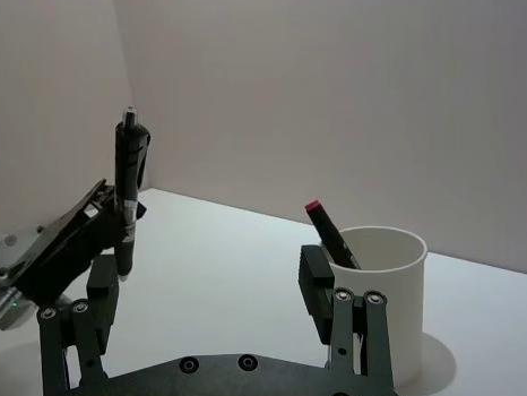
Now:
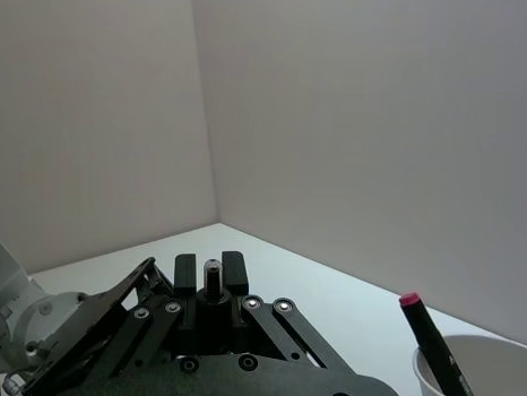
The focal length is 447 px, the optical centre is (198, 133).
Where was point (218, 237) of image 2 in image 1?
[152, 199]
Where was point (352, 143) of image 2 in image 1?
[265, 98]
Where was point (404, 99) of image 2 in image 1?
[305, 54]
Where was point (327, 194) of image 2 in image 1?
[247, 146]
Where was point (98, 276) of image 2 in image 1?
hidden
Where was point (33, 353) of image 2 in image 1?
[4, 276]
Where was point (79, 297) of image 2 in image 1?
[38, 229]
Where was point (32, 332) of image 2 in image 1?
[0, 260]
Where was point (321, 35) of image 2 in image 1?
[232, 3]
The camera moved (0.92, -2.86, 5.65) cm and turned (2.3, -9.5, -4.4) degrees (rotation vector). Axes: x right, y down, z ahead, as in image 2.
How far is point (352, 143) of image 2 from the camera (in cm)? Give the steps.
Match in image 1: (265, 98)
Lens distortion: small
Without the rotation = (265, 98) rotated by (-2.3, 9.5, 4.4) degrees = (345, 123)
Shift in y = 123 - 143 = -20 px
Pixels from centre = 123 - 133 = -10 px
Depth = (focal length × move down - pixels from centre × move ahead) / shift = (447 × (-2.86) - (-10) × 5.65) / (-20) = (-1278.42 - (-56.5)) / (-20) = -1221.92 / (-20) = 61.1 cm
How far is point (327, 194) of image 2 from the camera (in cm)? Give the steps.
Match in image 1: (247, 146)
Lens distortion: small
Without the rotation = (247, 146) rotated by (-2.3, 9.5, 4.4) degrees = (322, 172)
Shift in y = 172 - 194 = -22 px
Pixels from centre = 172 - 133 = 39 px
Depth = (focal length × move down - pixels from centre × move ahead) / shift = (447 × (-2.86) - 39 × 5.65) / (-22) = (-1278.42 - 220.35) / (-22) = -1498.77 / (-22) = 68.1 cm
